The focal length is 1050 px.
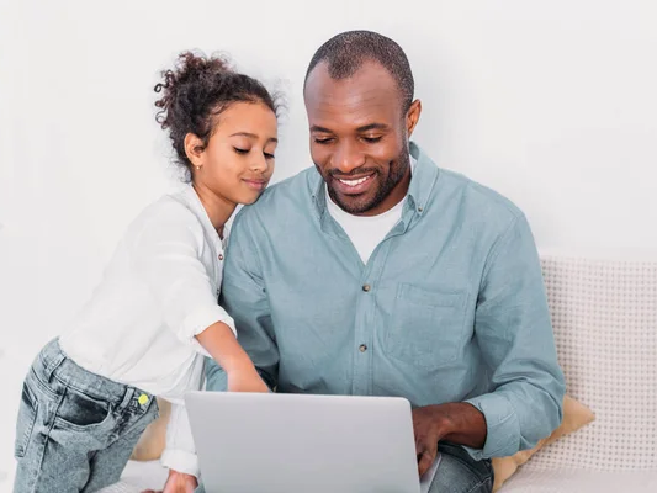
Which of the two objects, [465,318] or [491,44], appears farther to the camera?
[491,44]

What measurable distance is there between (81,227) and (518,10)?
115 centimetres

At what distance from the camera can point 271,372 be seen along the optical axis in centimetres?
202

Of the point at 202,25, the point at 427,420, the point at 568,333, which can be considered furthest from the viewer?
the point at 202,25

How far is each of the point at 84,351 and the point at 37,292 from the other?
30.5 inches

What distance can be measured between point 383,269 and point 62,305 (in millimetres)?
1042

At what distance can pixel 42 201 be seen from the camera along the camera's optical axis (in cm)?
258

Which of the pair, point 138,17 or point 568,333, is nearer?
point 568,333

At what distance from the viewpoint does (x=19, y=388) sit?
8.74 feet

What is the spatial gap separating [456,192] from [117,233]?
953mm

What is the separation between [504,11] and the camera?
2.29 m

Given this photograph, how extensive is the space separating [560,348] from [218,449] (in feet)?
2.60

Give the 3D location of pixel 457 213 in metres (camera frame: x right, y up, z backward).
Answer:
(0.24, 0.06, -1.92)

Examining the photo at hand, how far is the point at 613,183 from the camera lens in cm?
229

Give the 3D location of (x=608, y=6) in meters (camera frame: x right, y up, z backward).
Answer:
(0.60, 0.51, -2.25)

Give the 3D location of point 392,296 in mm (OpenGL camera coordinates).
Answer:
(116, -90, -1902)

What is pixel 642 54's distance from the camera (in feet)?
7.34

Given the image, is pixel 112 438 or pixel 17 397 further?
pixel 17 397

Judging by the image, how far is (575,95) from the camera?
2.28 m

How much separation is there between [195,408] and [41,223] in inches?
48.3

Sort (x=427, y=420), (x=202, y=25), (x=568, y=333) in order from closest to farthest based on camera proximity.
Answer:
(x=427, y=420) < (x=568, y=333) < (x=202, y=25)

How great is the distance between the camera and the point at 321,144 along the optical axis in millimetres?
1869

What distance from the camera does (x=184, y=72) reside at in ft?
6.87
